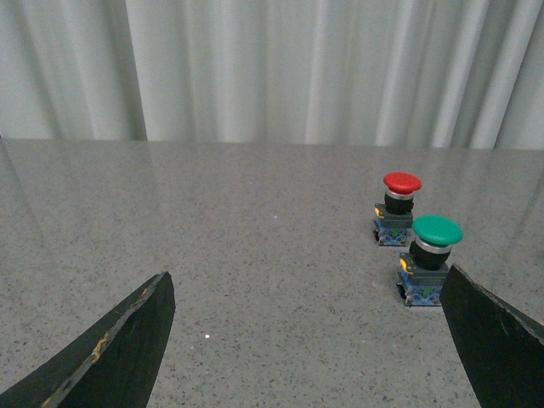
lateral move to align with the green switch at pixel x=428, y=271 (millimeters) = right 120
the green switch at pixel x=428, y=271 vert. offset from the tool axis, wrist cam (millimeters) = down 117
remaining stroke from the gripper tips to the green switch at pixel x=428, y=271 (millimeters) = 136
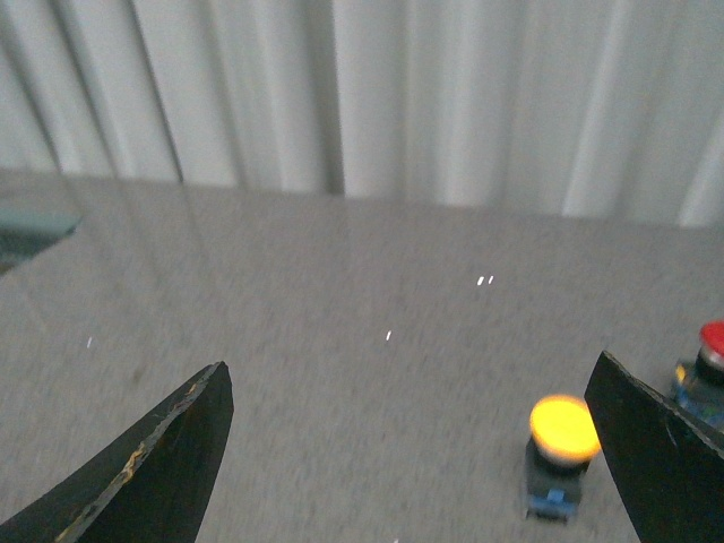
lateral move to align with the red cap at pixel x=713, y=341 (millimeters) = right 207
remaining stroke from the gripper tips to the red cap at pixel x=713, y=341 (millimeters) = 140
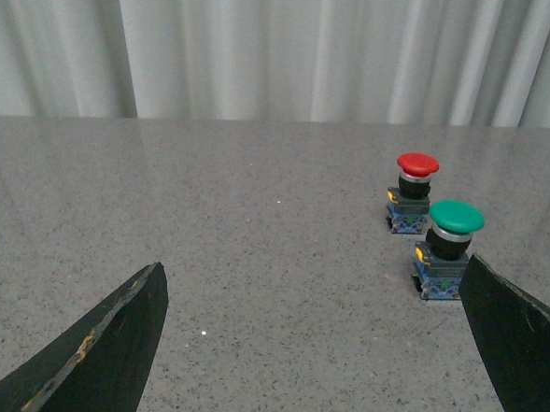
lateral move to align with the green-capped switch at pixel x=456, y=216 (millimeters) = right 121
remaining stroke from the gripper tips to the green-capped switch at pixel x=456, y=216 (millimeters) = 144
